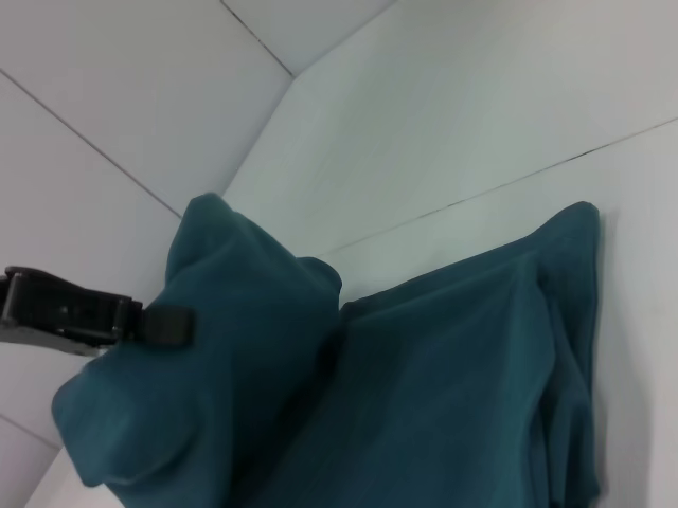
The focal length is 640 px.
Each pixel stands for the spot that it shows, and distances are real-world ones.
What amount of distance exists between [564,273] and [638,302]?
0.142 ft

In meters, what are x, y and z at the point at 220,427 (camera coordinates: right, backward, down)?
(-0.070, -0.362, 0.096)

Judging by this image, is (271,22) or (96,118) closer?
(96,118)

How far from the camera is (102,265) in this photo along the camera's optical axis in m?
0.988

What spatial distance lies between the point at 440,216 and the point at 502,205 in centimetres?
6.8

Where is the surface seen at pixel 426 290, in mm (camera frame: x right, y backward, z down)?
(58, -459, 24)

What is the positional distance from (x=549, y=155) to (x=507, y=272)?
0.128 meters

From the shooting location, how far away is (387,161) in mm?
683

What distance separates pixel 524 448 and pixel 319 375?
20.0cm

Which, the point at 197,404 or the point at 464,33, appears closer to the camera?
the point at 197,404

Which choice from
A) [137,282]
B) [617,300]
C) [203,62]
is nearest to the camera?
[617,300]

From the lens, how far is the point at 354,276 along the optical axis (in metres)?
0.570

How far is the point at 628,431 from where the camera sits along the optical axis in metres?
0.288

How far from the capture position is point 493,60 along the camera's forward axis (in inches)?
25.60

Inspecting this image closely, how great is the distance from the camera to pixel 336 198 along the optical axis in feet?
2.362

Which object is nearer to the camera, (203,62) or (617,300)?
(617,300)

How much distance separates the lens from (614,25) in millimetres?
524

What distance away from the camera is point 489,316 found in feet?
1.258

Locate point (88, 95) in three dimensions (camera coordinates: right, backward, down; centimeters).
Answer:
(-40.3, -101.7, -25.3)

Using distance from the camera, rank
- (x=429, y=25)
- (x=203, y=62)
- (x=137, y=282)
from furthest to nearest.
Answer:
1. (x=203, y=62)
2. (x=137, y=282)
3. (x=429, y=25)

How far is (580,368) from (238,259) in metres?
0.207

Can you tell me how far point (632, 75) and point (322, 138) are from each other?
502 mm

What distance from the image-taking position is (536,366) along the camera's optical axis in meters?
0.322
